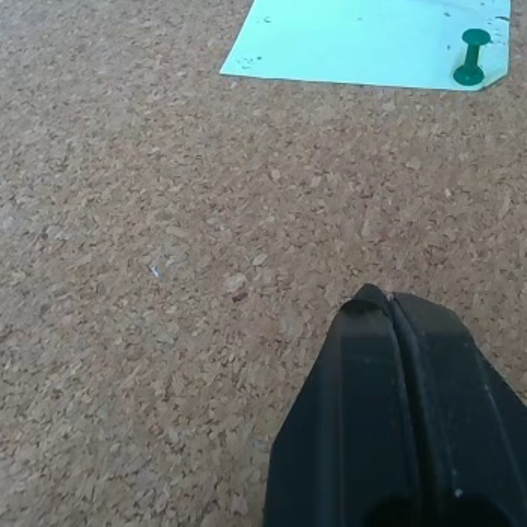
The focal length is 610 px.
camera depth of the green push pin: 15.6 cm
